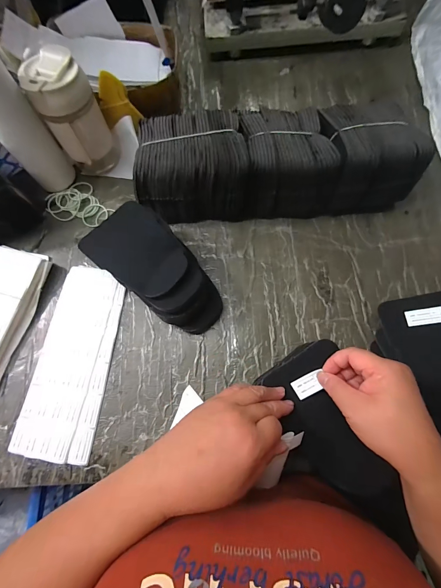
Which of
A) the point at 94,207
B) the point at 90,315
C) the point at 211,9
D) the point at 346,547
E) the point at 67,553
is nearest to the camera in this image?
the point at 346,547

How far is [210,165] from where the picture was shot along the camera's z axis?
0.383 meters

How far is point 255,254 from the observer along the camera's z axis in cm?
45.4

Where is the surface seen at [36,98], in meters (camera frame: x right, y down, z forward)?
(-0.235, -0.250, 0.371)

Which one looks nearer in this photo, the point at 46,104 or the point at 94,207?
the point at 46,104

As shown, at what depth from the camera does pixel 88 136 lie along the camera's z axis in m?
0.435

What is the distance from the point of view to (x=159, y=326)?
1.386 ft

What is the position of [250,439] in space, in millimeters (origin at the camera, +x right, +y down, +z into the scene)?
(24, 120, 235)

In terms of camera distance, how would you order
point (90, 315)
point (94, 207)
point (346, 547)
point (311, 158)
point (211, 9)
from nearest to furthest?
point (346, 547) < point (311, 158) < point (90, 315) < point (94, 207) < point (211, 9)

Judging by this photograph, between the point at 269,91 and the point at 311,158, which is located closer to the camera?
the point at 311,158

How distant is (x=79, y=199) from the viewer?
0.487 metres

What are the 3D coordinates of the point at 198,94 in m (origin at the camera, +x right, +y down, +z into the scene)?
(-0.042, -0.379, 0.556)

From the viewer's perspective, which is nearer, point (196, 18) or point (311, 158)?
point (311, 158)

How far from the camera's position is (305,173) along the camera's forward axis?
1.259ft

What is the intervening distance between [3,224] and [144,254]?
0.232m

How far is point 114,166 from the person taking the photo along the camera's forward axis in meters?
0.509

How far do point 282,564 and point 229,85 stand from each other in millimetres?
701

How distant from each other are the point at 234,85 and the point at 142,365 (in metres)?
0.550

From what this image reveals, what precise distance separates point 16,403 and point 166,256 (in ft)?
0.953

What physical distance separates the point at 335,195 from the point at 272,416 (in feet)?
1.043

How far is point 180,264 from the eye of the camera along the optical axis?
370 millimetres

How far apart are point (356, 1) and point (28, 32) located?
46.0cm

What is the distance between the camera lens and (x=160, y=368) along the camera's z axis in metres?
0.403
